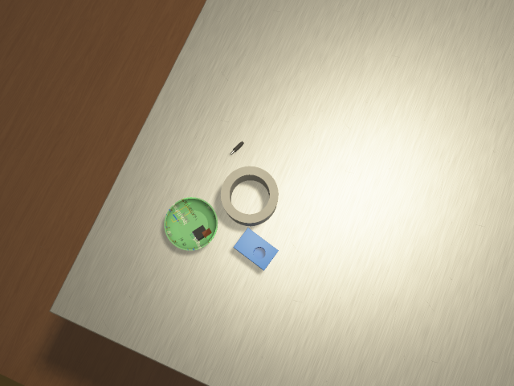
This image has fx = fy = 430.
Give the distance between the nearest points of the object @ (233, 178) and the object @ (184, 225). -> 1.8cm
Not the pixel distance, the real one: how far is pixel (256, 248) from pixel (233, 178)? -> 14.2cm
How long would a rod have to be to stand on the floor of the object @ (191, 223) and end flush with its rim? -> 2.4cm
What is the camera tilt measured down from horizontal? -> 79 degrees
